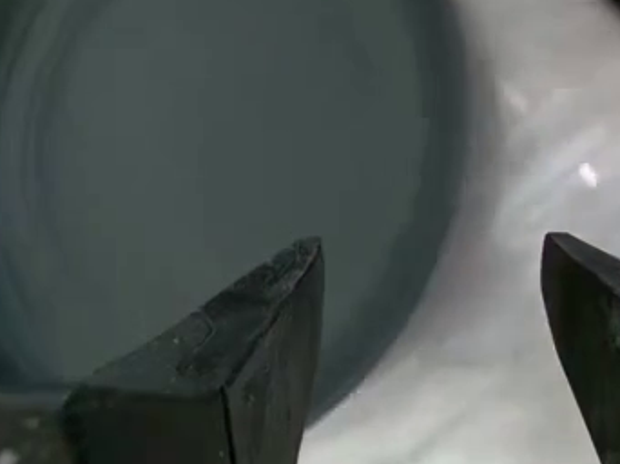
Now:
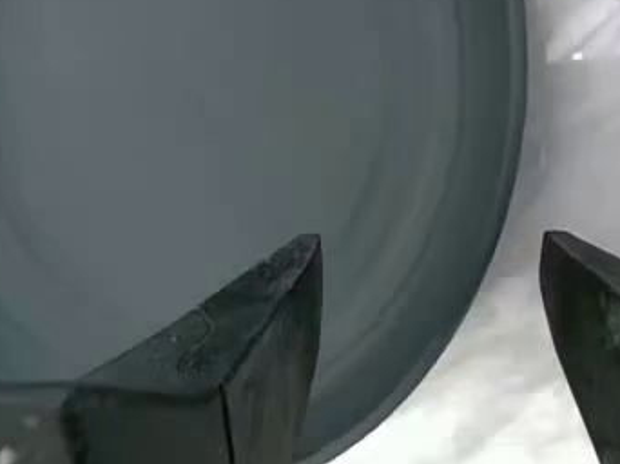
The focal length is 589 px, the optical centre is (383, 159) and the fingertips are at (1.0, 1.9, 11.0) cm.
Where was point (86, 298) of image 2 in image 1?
[101, 307]
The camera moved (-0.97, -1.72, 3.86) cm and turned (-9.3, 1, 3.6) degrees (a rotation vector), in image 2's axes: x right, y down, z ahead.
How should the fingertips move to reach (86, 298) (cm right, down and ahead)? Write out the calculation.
Match in image 1: (101, 307)
Lens distortion: small
Corrected for the turn = (101, 307) rotated by (9.3, -1, -3.6) degrees = (103, 227)
Disparity in y = 227 - 298 = -71 px
Pixels from centre = 227 - 159 = 68 px
Depth = (focal length × move down - pixels from centre × move ahead) / disparity = (589 × (-1.72) - 68 × 3.86) / (-71) = (-1013.08 - 262.48) / (-71) = -1275.56 / (-71) = 18.0 cm
Right of the camera = (x - centre x) × depth / focal length = (86 - 383) × 18.0 / 589 = -9.1 cm
Down from the camera = (y - centre y) × depth / focal length = (298 - 159) × 18.0 / 589 = 4.2 cm
Offset = (right, down, depth) - fingertips = (-9.1, 4.2, 18.0) - (1.0, 1.9, 11.0) = (-10.1, 2.3, 7.0) cm
Is that point where the fingertips would close? no
